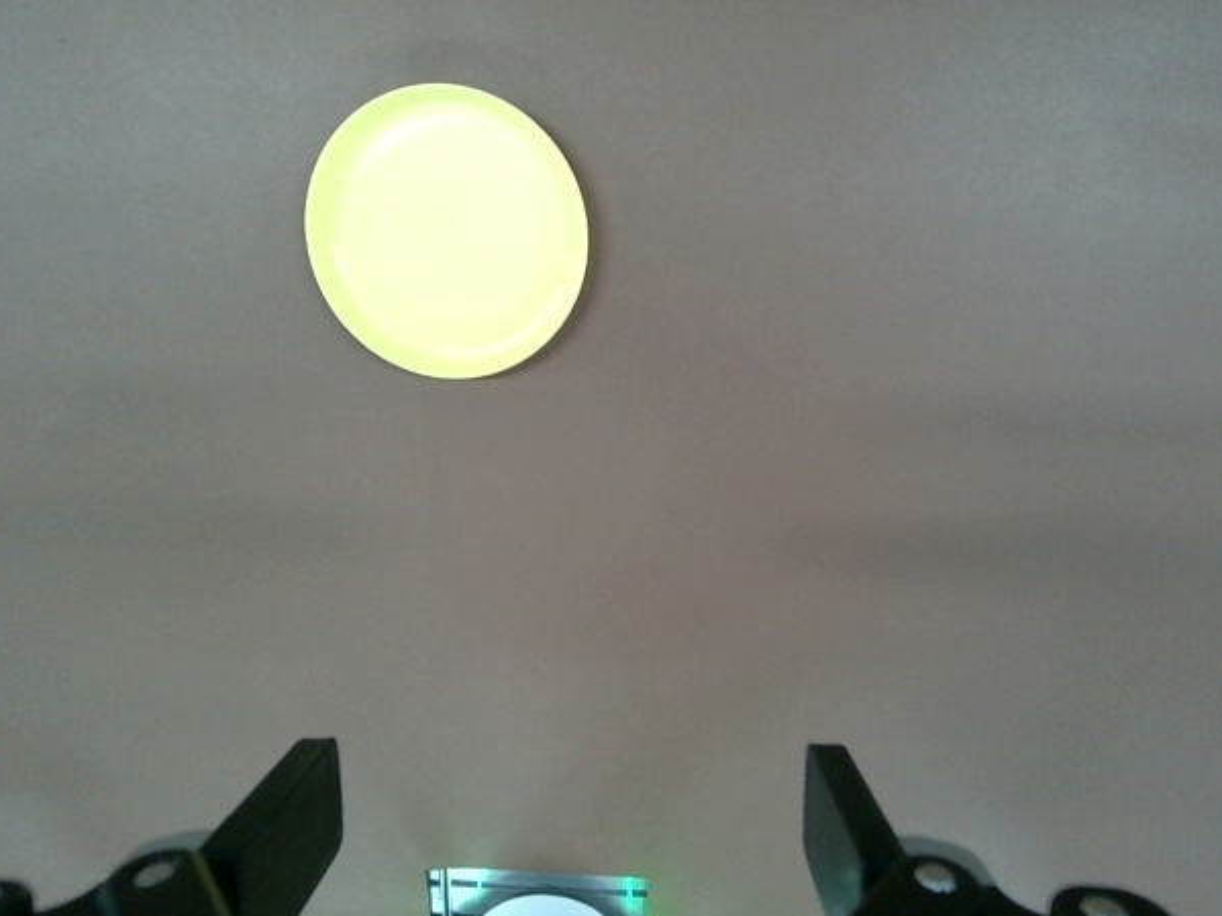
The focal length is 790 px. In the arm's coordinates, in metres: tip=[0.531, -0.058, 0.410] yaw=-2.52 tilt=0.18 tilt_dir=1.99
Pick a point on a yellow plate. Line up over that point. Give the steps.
Yellow plate: pixel (445, 229)
Spot straight below the gripper: (633, 393)
Gap right in the image ≈ -0.124 m
Gap up in the image ≈ 0.112 m
Image right, in the arm's axes = (cos(yaw), sin(yaw)) = (cos(-2.52), sin(-2.52)) = (-0.813, -0.582)
Image up, in the arm's axes = (-sin(yaw), cos(yaw)) = (0.582, -0.813)
Move = gap right × image right + gap up × image up = -0.124 × (-0.813, -0.582) + 0.112 × (0.582, -0.813) = (0.166, -0.019) m
Goal = tip + move = (0.531, -0.058) + (0.166, -0.019) = (0.697, -0.077) m
Distance to move = √(0.166² + (-0.019)²) = 0.167 m
Lined up to begin with (within 0.02 m)? 0.167 ≥ 0.02, so no
